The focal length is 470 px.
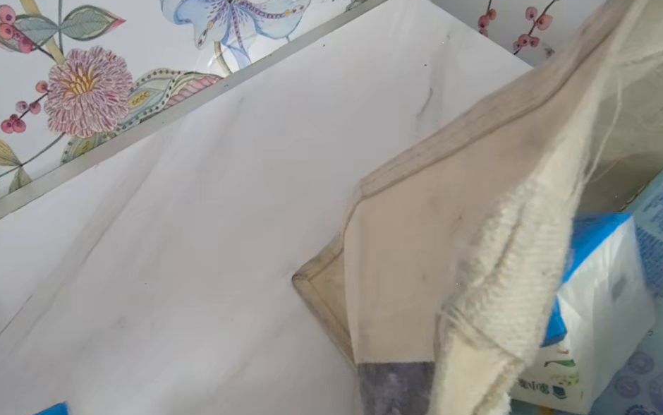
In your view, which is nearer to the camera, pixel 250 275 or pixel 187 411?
pixel 187 411

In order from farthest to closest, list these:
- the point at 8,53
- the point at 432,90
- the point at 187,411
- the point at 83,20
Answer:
the point at 432,90
the point at 83,20
the point at 8,53
the point at 187,411

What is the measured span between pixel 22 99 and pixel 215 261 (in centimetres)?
21.1

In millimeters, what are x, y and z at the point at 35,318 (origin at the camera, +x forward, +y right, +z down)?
(324, -224, 78)

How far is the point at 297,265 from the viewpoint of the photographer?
39.7 cm

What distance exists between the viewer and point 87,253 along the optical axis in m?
0.36

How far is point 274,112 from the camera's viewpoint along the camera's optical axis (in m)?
0.50

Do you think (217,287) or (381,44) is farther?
(381,44)

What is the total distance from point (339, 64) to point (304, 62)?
0.130 ft

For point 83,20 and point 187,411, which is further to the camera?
point 83,20

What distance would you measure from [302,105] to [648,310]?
34.0 cm

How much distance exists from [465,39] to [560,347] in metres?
0.47

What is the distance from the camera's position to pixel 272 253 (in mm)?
399

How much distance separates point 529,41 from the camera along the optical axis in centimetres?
65.9

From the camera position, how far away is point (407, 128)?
515 millimetres

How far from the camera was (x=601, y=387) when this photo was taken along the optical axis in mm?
246

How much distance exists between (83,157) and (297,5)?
30.2 centimetres

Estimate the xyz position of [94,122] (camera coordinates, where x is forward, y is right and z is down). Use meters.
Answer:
(0.443, -0.233, -0.078)

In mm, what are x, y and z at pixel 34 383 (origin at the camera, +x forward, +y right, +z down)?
(298, -210, 116)

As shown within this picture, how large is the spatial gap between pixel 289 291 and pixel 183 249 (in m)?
0.10

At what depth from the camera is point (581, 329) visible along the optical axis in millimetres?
236

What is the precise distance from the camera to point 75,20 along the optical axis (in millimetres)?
385

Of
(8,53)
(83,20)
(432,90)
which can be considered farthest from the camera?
(432,90)
